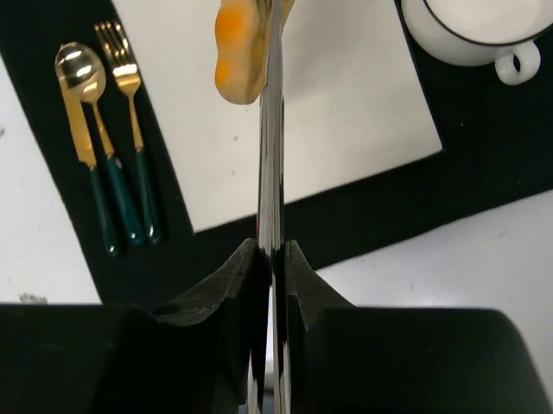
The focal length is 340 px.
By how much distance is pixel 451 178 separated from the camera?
0.865 feet

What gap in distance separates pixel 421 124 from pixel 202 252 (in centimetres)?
20.6

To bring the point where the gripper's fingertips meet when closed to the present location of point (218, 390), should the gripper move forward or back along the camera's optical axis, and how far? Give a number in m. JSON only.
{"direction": "back", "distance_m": 0.081}

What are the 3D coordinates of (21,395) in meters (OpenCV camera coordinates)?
(-0.023, 0.017, 0.029)

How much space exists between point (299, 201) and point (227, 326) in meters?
0.21

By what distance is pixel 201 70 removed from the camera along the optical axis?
28.0 cm

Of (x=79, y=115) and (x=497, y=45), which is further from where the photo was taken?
(x=79, y=115)

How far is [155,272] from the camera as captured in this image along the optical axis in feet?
0.99

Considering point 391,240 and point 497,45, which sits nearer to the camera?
point 497,45

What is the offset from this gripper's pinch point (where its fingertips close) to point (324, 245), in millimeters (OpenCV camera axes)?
(39, 15, 132)

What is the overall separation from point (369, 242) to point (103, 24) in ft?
0.97

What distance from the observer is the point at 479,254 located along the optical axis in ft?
0.93

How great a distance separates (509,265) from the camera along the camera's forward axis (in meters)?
0.28

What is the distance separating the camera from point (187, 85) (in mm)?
282

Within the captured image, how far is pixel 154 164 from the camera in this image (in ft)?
0.98

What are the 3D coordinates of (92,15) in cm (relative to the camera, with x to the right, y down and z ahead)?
(-16.7, -16.5, 29.2)

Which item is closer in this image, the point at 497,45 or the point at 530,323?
the point at 497,45

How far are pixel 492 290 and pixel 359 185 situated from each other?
0.481 feet

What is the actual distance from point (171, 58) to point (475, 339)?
0.30 meters

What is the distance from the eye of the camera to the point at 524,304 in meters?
0.28

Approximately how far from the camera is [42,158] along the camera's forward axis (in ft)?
1.05

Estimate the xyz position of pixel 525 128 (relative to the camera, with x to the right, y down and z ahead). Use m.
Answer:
(0.183, -0.057, 0.253)

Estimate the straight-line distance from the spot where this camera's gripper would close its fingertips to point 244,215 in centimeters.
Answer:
13.3

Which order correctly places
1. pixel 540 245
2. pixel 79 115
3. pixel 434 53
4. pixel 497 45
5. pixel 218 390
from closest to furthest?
pixel 218 390
pixel 497 45
pixel 434 53
pixel 540 245
pixel 79 115

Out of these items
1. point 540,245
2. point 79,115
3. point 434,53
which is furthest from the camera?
point 79,115

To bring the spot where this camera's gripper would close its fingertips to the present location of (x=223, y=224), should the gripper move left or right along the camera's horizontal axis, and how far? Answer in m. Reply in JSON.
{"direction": "left", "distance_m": 0.045}

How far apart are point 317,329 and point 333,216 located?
245mm
